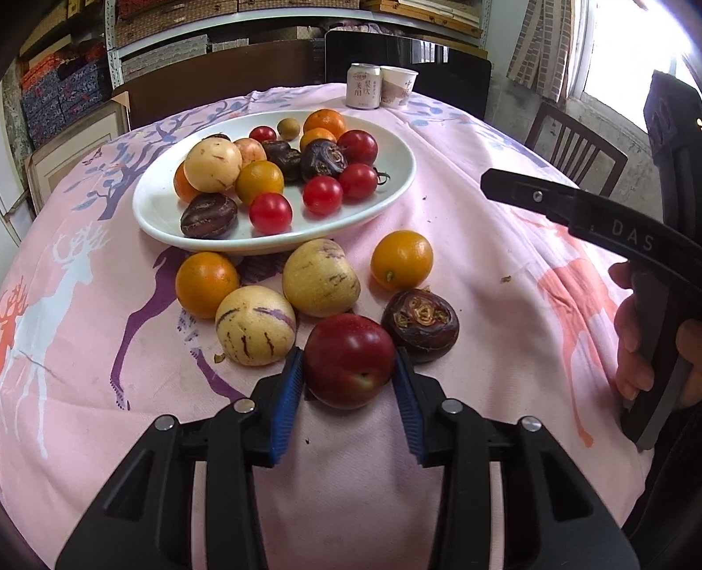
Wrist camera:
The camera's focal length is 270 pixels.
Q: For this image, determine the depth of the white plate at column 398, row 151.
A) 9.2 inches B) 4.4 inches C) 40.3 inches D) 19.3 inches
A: A
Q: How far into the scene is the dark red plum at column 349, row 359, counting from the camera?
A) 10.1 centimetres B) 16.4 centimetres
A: A
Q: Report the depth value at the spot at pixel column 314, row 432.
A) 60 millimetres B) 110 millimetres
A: B
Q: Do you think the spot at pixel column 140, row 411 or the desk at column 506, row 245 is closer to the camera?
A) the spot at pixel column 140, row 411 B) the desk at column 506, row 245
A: A
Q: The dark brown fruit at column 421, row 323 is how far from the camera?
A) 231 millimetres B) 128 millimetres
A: B
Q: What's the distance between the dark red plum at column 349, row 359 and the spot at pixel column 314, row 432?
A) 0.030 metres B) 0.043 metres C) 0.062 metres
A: B
